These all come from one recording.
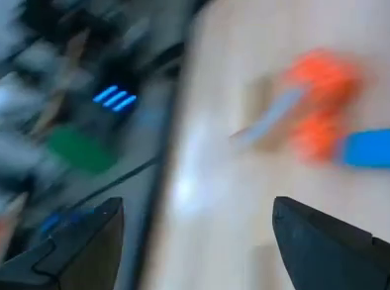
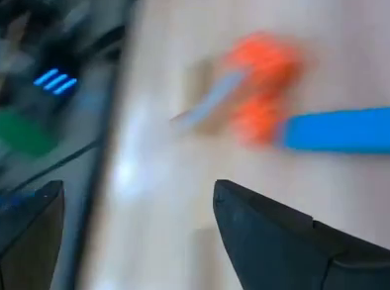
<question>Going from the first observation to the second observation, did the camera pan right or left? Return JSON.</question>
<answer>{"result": "right"}</answer>
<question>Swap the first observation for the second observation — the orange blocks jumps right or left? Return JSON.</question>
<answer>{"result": "left"}</answer>
